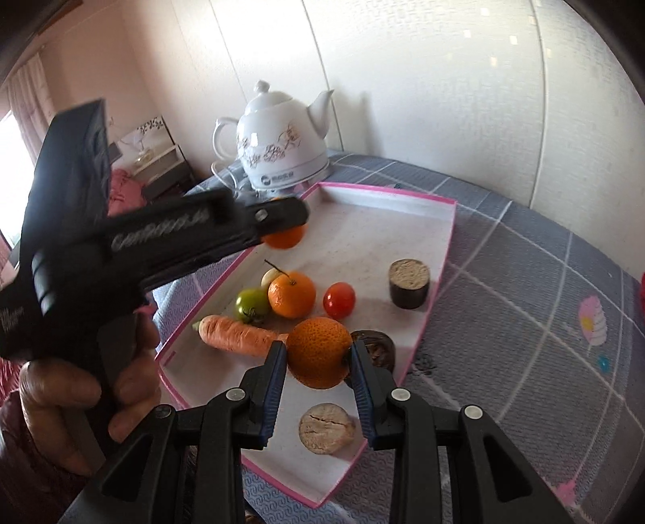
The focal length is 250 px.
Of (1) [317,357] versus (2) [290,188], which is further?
(2) [290,188]

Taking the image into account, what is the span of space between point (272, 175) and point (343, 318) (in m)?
0.274

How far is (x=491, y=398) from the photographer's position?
131 mm

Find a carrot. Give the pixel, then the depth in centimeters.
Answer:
[236,335], 19.0 centimeters

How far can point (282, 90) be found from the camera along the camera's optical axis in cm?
47.8

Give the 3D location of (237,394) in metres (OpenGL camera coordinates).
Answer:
(-0.028, -0.040, -0.078)

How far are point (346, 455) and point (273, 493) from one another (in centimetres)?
6.0

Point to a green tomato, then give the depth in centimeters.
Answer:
(252, 304), 20.7 centimeters

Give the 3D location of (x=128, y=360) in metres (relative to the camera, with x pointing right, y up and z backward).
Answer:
(-0.086, -0.036, -0.085)

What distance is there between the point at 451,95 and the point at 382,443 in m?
0.393

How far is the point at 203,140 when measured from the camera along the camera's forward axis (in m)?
1.194

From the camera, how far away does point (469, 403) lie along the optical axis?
135 millimetres

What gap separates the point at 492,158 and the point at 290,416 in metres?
0.395

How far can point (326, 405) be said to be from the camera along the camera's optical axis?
0.457 ft

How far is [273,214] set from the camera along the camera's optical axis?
0.414ft

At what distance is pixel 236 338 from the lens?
18.9 centimetres

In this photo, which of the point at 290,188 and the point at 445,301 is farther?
the point at 290,188

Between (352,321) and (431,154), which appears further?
(431,154)

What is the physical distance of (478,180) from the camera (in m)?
0.298

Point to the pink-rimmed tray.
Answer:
(437,278)

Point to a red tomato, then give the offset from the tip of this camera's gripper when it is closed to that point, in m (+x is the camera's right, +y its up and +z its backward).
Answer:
(340, 299), offset (0.017, 0.022, -0.064)
